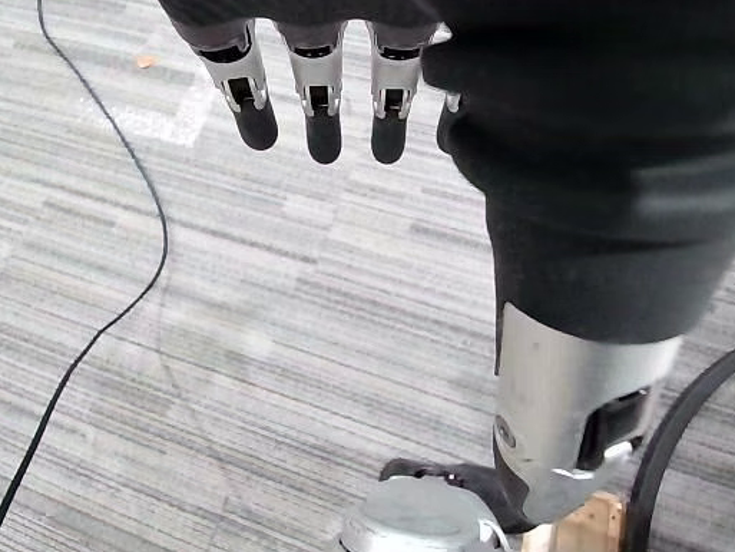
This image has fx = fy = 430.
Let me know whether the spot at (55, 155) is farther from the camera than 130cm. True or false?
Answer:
false
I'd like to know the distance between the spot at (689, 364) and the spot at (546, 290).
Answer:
about 61.8cm
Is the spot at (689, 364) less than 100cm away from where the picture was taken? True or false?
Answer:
true
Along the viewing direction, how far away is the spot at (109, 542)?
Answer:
about 54.7cm
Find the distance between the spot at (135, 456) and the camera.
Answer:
about 57.8cm
